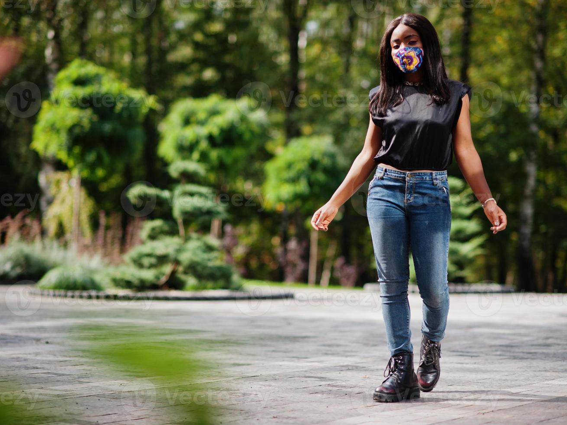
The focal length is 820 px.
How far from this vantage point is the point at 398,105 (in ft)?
15.1

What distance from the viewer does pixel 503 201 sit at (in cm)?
2882

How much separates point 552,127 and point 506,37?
381 cm

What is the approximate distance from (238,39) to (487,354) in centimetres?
2563

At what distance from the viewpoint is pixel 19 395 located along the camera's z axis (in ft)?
14.9

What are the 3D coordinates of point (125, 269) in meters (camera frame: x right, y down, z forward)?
(-2.87, 1.04, 14.95)

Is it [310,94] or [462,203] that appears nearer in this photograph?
[462,203]

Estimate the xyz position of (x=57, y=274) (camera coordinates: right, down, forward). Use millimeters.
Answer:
(-3996, 1095, 14590)

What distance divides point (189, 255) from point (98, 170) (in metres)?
4.13

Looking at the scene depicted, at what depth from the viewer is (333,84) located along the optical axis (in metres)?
32.2

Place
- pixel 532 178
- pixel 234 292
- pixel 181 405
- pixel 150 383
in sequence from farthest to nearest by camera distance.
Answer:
pixel 532 178 > pixel 234 292 > pixel 150 383 > pixel 181 405

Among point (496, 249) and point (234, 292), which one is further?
point (496, 249)

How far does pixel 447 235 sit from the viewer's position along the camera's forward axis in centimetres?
462

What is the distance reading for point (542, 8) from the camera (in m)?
24.1

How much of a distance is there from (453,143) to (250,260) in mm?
29543

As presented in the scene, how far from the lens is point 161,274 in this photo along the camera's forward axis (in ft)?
50.4

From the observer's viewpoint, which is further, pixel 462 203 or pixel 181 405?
pixel 462 203

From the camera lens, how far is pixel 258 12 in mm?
31157

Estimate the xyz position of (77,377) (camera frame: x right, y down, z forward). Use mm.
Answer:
(-1334, 1067, 5322)

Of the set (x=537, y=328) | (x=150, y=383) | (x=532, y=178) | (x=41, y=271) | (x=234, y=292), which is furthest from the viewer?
(x=532, y=178)

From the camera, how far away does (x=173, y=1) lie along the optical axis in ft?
106

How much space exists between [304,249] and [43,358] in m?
20.4

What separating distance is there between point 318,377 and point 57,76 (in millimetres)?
13725
